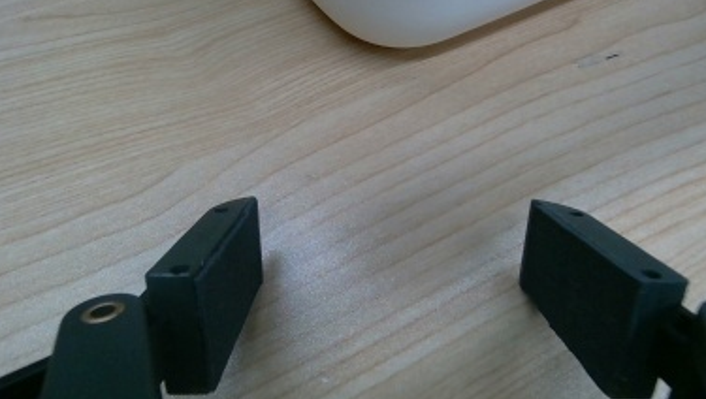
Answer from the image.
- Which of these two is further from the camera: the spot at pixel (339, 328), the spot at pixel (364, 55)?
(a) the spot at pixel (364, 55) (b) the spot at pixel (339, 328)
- a
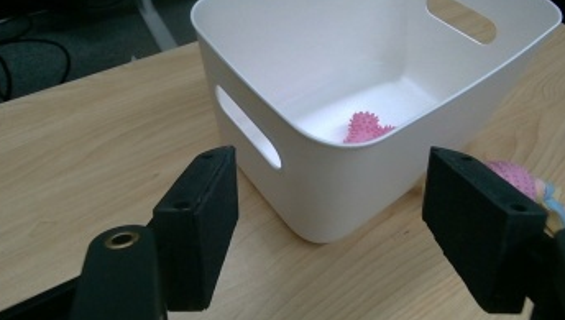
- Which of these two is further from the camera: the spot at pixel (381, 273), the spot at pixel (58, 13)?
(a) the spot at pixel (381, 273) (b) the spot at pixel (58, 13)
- b
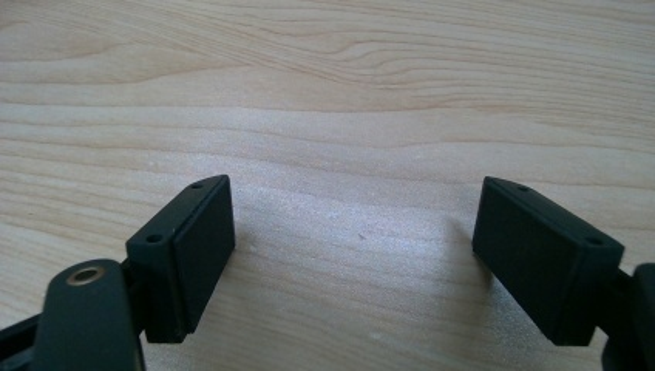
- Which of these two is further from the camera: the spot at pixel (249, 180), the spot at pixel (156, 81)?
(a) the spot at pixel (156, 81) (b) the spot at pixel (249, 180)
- a
